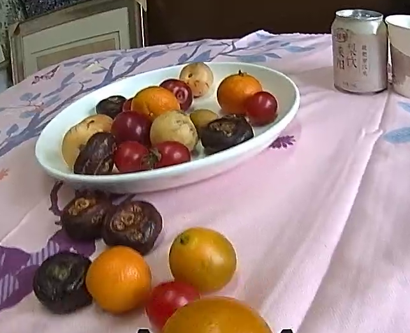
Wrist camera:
[request] What's the camera depth reading for the drink can @ <358, 51>, in centimetres?
[reply] I'd say 38.9 cm.
[request] How far does the spot at <38, 47> lie from the point of view of this shot, in centimetres?
[reply] It's about 143.5 cm away.
[request] Does the spot at <58, 26> or the spot at <324, 101> sit farther from the camera?
[reply] Probably the spot at <58, 26>.
[request] From where this photo was taken, how far away is the spot at <224, 245>, in centimetres?
[reply] Looks like 20.9 cm.
